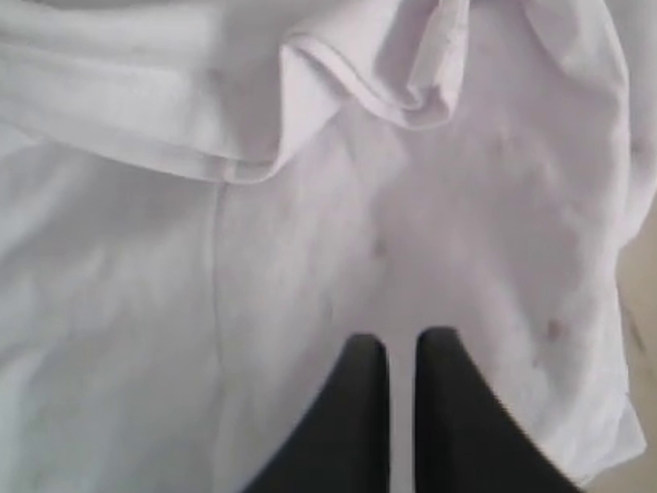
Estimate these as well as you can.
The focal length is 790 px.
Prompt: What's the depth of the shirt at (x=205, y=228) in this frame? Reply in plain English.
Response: It's 8.6 in away.

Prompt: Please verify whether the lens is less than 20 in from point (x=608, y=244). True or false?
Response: True

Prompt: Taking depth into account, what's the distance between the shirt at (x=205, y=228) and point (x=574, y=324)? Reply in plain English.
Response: Just about 3.9 in.

